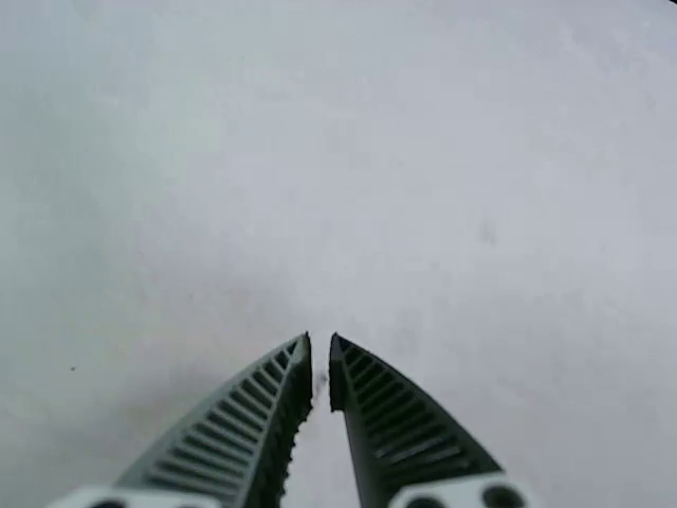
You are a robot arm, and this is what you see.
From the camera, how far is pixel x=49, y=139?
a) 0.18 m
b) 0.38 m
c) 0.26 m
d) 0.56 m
a) 0.18 m

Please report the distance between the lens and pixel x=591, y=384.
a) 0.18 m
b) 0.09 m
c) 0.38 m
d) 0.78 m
a) 0.18 m

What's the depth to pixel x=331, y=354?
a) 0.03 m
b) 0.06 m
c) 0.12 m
c) 0.12 m

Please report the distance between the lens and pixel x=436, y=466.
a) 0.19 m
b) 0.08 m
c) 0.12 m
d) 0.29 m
b) 0.08 m

